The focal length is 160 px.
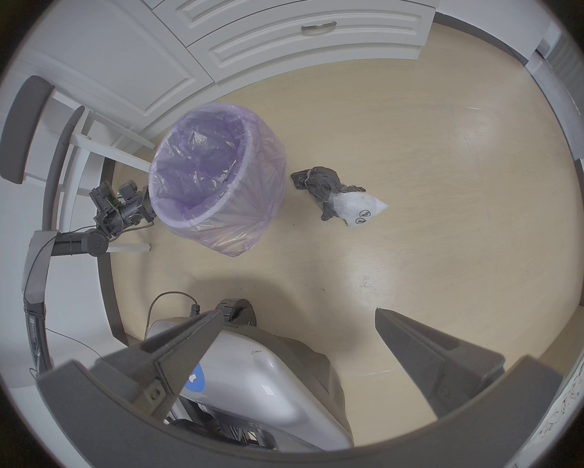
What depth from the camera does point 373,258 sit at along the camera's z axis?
0.390 m

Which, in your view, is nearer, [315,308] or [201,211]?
[201,211]

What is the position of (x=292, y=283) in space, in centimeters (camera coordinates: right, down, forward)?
(0.2, 13.2, 43.6)

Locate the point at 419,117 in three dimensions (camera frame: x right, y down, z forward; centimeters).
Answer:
(39.4, -35.9, 36.0)

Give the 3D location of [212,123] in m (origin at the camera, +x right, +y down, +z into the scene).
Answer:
(-0.146, -0.202, 0.250)

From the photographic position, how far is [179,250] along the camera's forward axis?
0.534 metres

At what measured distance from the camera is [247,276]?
46.7 cm

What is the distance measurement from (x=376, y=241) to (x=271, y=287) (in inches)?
12.06

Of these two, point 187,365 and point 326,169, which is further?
point 326,169

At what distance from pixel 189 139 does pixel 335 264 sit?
17.45 inches

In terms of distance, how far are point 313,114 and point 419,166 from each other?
348mm

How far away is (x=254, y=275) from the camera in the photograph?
1.517 ft

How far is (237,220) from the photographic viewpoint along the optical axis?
255 mm

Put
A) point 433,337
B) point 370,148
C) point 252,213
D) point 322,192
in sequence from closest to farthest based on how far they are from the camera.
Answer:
point 433,337
point 252,213
point 322,192
point 370,148

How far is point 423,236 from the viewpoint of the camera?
0.360 metres

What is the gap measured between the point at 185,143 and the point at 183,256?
401 millimetres

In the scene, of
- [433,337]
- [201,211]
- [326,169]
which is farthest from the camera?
[326,169]

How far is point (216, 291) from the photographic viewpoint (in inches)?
19.33

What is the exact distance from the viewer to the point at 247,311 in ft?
1.344

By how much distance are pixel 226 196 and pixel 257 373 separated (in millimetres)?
266

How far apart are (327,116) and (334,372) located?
77.0 centimetres

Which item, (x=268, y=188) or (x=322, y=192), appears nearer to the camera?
(x=268, y=188)

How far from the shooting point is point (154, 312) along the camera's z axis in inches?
22.73
